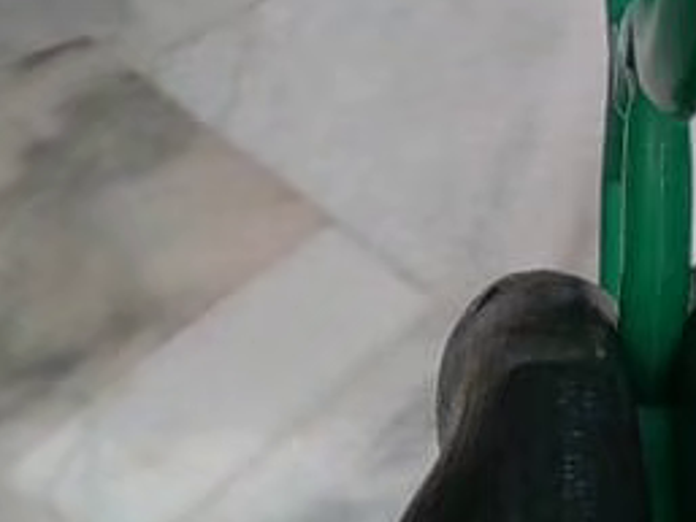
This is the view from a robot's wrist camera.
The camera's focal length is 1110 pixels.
Compute the depth of pixel (567,420) in camera coordinates. In cm, please.

6.7

distance camera pixel (320,217)
In cm, please.

92.6

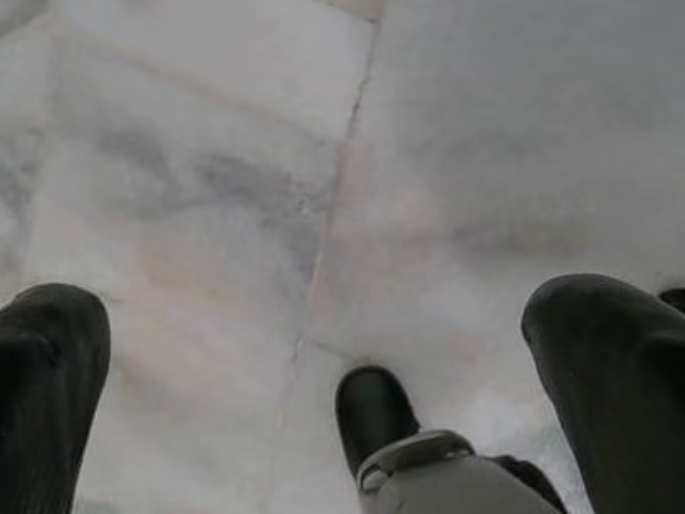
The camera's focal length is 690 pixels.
Compute the depth of pixel (440,383) in camera coordinates. In cm, please.

63.6

distance camera pixel (120,136)
In cm, please.

63.2

